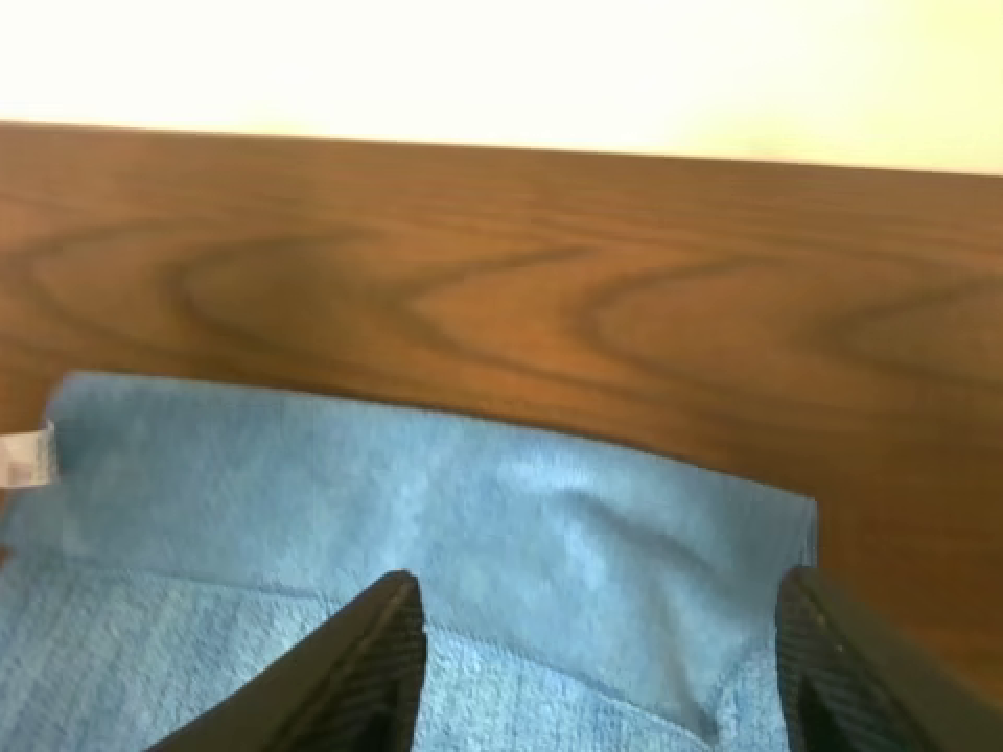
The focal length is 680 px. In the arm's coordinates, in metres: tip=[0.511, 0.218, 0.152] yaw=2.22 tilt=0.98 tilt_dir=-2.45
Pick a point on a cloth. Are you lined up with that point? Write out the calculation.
Cloth: at (600, 556)
Where the gripper would land if lowered vertically: (621, 720)
Gap right in the image ≈ -0.006 m
Gap up in the image ≈ 0.055 m
Image right, in the arm's axes = (cos(yaw), sin(yaw)) = (cos(2.22), sin(2.22)) = (-0.605, 0.797)
Image up, in the arm's axes = (-sin(yaw), cos(yaw)) = (-0.797, -0.605)
Move = gap right × image right + gap up × image up = -0.006 × (-0.605, 0.797) + 0.055 × (-0.797, -0.605) = (-0.040, -0.038) m
Goal = tip + move = (0.511, 0.218) + (-0.040, -0.038) = (0.471, 0.180) m
Distance to move = √((-0.040)² + (-0.038)²) = 0.055 m
Lined up (within 0.02 m)? 0.055 ≥ 0.02, so no
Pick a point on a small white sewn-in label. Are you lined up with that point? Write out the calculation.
Small white sewn-in label: at (24, 450)
Where the gripper would land if lowered vertically: (621, 720)
Gap right in the image ≈ -0.251 m
Gap up in the image ≈ 0.099 m
Image right, in the arm's axes = (cos(yaw), sin(yaw)) = (cos(2.22), sin(2.22)) = (-0.605, 0.797)
Image up, in the arm's axes = (-sin(yaw), cos(yaw)) = (-0.797, -0.605)
Move = gap right × image right + gap up × image up = -0.251 × (-0.605, 0.797) + 0.099 × (-0.797, -0.605) = (0.073, -0.260) m
Goal = tip + move = (0.511, 0.218) + (0.073, -0.260) = (0.584, -0.042) m
Distance to move = √(0.073² + (-0.260)²) = 0.270 m
Lined up (within 0.02 m)? 0.270 ≥ 0.02, so no
